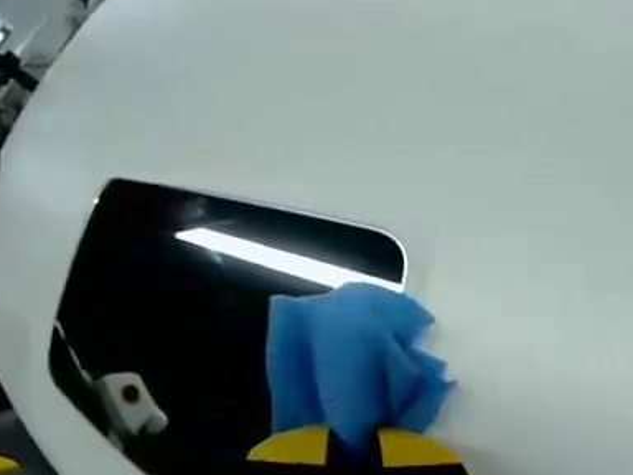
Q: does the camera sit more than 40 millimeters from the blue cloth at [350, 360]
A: yes
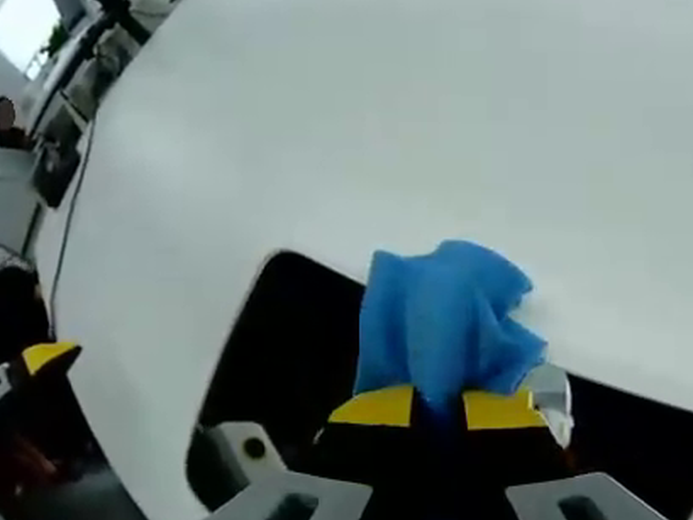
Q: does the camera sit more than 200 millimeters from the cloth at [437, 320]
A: no
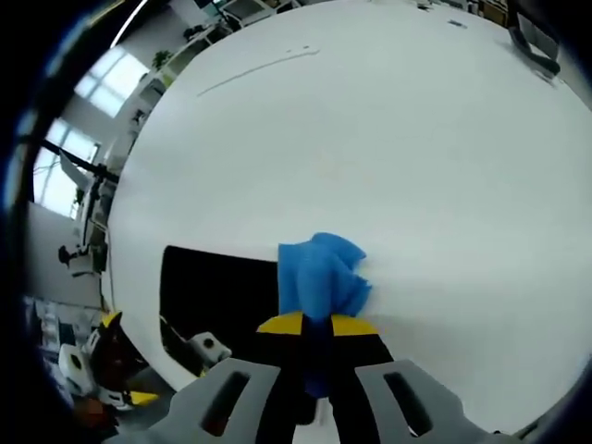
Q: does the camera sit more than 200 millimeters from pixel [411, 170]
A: no
